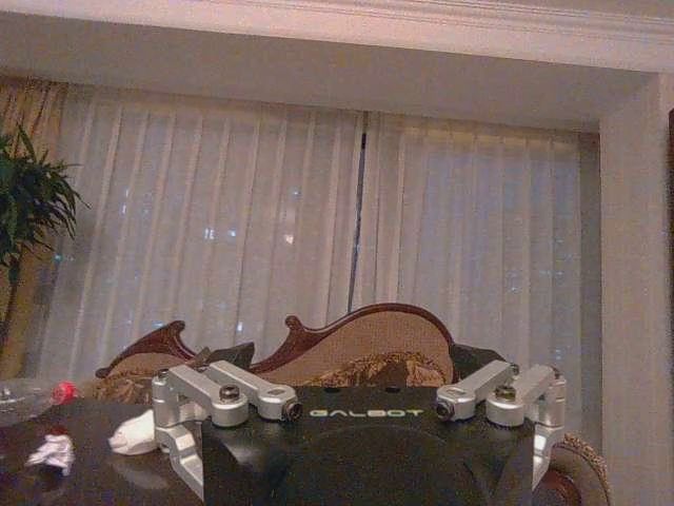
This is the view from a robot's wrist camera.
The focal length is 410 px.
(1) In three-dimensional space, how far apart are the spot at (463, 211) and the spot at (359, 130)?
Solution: Estimated: 0.91 m.
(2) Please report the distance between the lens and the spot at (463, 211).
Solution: About 2.81 m.
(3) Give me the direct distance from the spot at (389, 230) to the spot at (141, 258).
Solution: Best guess: 1.65 m.
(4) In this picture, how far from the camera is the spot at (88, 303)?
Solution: 2.65 m or so.
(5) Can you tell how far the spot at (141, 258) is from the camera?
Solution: Around 2.70 m.
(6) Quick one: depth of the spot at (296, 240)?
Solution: It's roughly 2.73 m from the lens.
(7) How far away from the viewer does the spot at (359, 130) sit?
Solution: Roughly 2.86 m from the viewpoint.
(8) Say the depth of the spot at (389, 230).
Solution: Looks like 2.78 m.
